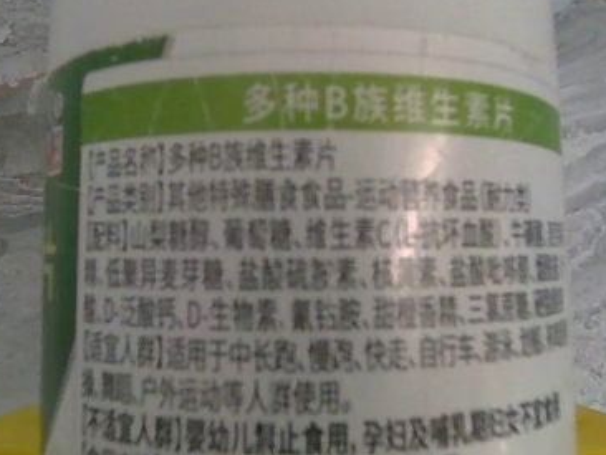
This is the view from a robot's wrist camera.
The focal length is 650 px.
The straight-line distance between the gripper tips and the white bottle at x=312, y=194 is 0.06 meters.
